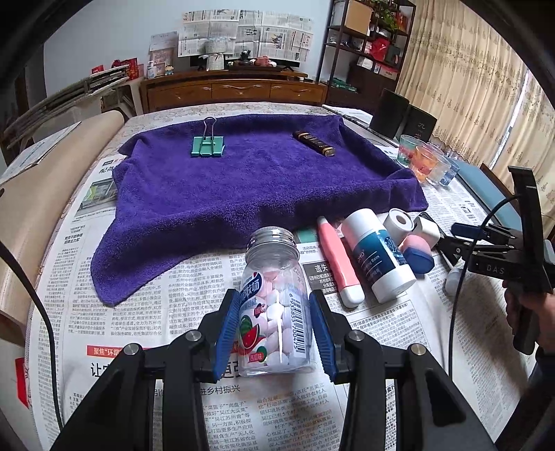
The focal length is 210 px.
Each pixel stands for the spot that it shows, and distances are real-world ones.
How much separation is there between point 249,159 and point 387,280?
21.1 centimetres

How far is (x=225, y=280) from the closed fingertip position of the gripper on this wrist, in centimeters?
4.2

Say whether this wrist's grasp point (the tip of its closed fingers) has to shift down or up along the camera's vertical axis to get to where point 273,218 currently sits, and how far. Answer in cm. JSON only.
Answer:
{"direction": "up", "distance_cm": 5.3}

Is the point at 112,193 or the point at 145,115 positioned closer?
the point at 112,193

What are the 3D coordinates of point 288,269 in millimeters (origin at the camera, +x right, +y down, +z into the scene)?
(7, 14, 103)

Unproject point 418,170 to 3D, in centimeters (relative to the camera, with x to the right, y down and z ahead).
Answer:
(24.9, -12.3, 29.3)

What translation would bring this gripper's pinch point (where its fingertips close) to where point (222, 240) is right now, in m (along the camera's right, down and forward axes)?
(-0.039, -0.036, 0.027)

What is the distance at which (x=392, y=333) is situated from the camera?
5.37 inches

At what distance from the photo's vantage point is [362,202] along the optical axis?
201mm

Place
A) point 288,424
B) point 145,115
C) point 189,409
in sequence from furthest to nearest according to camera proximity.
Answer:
point 145,115 → point 288,424 → point 189,409

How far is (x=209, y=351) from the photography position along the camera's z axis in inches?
2.63

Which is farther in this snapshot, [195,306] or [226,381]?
[195,306]

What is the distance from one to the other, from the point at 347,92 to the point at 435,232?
248.5 centimetres

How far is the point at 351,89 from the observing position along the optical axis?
187.0 centimetres

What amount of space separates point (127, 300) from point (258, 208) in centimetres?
12.5

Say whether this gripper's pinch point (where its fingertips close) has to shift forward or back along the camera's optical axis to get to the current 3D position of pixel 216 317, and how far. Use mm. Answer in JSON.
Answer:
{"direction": "back", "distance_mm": 46}

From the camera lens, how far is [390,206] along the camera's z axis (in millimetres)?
224

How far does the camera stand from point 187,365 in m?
0.06

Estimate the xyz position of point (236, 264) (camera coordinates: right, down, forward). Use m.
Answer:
(-0.029, 0.017, 0.162)

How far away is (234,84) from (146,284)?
2058mm

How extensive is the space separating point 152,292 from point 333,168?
0.25 meters

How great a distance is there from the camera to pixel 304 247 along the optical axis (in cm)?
18.1

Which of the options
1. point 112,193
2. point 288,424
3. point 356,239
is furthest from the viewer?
point 112,193

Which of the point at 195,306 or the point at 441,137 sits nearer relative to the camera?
the point at 195,306

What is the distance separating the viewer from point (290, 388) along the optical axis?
109 millimetres

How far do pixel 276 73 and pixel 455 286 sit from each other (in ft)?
7.07

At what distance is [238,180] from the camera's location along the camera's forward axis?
22.4 centimetres
